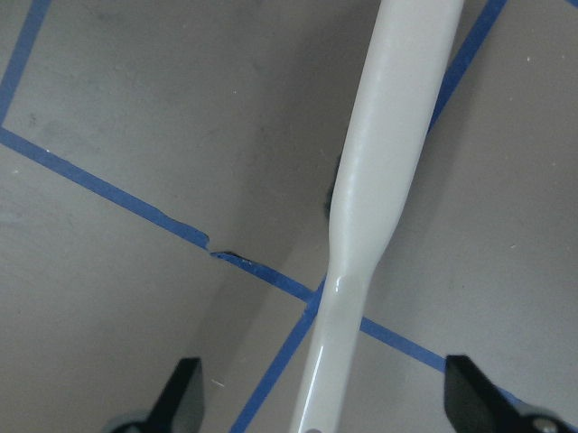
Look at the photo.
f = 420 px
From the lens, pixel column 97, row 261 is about 28 cm away.
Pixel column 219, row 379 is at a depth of 30 cm.
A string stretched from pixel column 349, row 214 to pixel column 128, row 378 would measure 21 cm.
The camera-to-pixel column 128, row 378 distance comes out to 30 cm.
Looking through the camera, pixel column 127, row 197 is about 27 cm away.
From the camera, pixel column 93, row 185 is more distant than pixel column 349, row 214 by 5 cm.
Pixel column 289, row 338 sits 29 cm from the camera.
